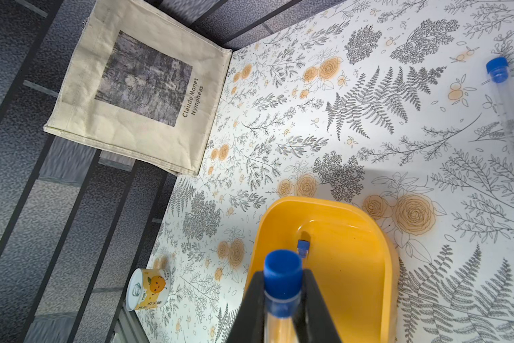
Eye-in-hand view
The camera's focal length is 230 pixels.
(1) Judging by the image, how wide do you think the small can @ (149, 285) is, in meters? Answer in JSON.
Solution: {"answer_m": 0.088}
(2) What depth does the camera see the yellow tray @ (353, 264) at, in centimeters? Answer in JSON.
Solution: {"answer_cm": 26.0}
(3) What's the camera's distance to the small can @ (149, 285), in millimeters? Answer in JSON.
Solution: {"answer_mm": 475}
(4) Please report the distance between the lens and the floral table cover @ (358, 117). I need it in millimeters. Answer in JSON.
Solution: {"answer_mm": 320}
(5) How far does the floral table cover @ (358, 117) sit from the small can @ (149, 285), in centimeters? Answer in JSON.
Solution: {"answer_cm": 51.4}
